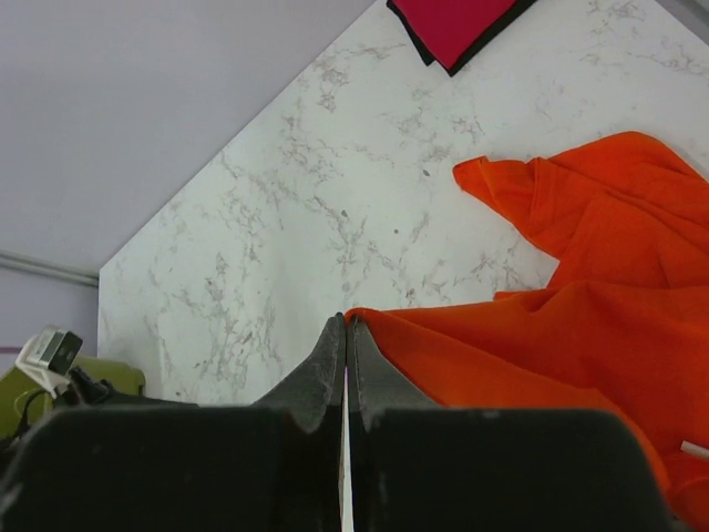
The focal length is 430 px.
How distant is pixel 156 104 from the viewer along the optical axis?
735 millimetres

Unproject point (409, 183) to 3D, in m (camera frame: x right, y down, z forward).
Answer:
(0.071, -0.106, 0.546)

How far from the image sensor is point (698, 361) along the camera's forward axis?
297 millimetres

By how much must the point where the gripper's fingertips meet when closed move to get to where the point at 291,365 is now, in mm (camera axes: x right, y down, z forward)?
(-80, 112, 436)

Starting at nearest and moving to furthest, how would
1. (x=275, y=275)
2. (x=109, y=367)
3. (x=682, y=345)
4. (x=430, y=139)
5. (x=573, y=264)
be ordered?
(x=682, y=345) → (x=573, y=264) → (x=430, y=139) → (x=275, y=275) → (x=109, y=367)

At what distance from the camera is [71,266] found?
102.2 cm

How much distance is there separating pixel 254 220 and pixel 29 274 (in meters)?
0.625

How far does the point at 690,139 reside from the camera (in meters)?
0.371

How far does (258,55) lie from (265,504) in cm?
78.5

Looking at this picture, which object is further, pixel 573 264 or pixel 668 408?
pixel 573 264

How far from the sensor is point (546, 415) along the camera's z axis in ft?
0.112

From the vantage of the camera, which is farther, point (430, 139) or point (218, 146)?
point (218, 146)

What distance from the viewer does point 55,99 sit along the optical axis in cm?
68.1

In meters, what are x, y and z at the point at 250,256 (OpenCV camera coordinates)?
(-0.165, -0.017, 0.702)

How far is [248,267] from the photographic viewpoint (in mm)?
696

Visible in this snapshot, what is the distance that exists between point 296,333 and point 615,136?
0.431 m

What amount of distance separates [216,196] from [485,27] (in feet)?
1.758

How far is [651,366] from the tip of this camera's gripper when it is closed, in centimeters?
27.7

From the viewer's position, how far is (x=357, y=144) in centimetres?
62.0

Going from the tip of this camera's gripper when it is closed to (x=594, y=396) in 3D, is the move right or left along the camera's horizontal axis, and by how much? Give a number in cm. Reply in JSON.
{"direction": "right", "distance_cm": 17.1}

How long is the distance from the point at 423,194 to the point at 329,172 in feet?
0.570

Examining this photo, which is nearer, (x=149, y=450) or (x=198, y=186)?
(x=149, y=450)

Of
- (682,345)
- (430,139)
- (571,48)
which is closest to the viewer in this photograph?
(682,345)

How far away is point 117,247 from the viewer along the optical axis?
1009 millimetres

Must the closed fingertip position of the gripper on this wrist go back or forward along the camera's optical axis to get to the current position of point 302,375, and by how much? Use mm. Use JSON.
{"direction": "back", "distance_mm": 54}

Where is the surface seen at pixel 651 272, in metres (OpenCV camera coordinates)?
(0.243, 0.004, 0.348)

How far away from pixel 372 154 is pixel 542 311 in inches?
13.86
